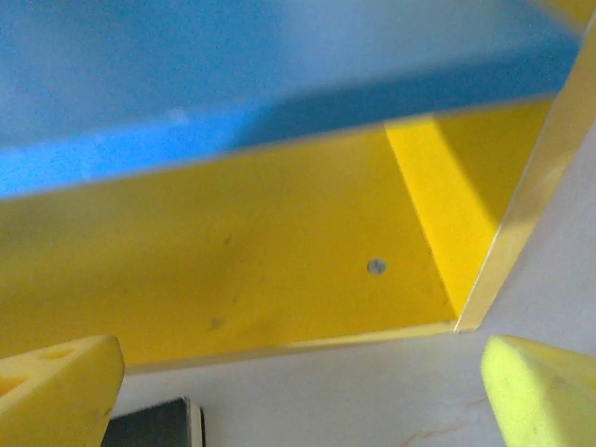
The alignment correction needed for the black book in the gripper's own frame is 5.5 cm to the left and 7.0 cm down.
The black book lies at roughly 15.1 cm from the camera.
